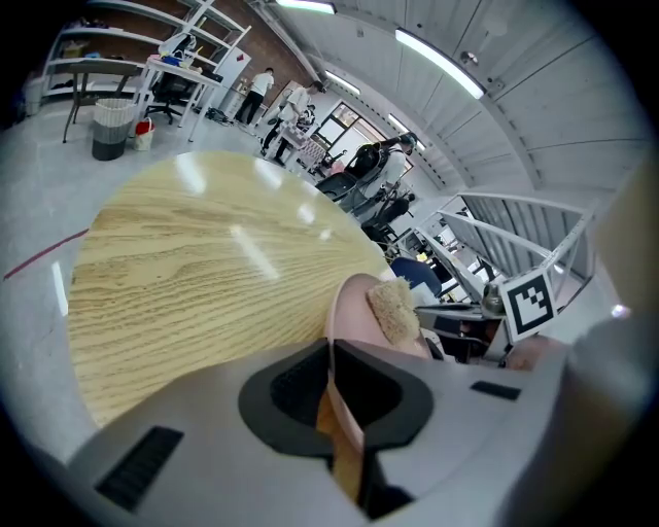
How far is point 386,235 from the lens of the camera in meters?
2.619

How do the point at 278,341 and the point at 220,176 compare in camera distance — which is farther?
the point at 220,176

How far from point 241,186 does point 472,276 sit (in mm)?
1289

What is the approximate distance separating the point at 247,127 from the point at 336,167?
280.0 centimetres

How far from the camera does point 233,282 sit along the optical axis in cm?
12.0

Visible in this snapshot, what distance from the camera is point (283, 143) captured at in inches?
100.63

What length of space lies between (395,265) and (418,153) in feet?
16.393

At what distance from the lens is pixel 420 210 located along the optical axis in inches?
184.30

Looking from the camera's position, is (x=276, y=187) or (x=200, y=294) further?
(x=276, y=187)

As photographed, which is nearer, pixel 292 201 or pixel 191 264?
pixel 191 264

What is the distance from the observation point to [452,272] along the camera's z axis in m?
1.378

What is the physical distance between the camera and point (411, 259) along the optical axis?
1.157 m

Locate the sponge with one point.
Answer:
(394, 312)

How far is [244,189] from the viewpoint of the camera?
0.202 m

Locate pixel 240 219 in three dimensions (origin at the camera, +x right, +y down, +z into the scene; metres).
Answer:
(-0.103, -0.051, 0.165)

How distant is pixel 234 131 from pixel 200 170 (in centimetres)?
401.6

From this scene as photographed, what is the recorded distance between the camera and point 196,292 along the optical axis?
93 millimetres

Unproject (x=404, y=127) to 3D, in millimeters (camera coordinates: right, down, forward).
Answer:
(1872, -3383, 2906)
